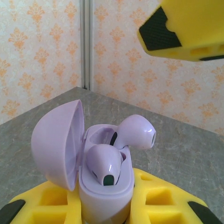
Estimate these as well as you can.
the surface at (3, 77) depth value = 48.5 centimetres.
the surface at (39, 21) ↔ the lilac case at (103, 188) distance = 59.2 centimetres.
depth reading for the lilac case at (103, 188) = 5.9 centimetres.
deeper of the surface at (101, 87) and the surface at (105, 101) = The surface at (101, 87).
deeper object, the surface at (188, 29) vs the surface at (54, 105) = The surface at (54, 105).
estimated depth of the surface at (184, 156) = 46.4 centimetres.
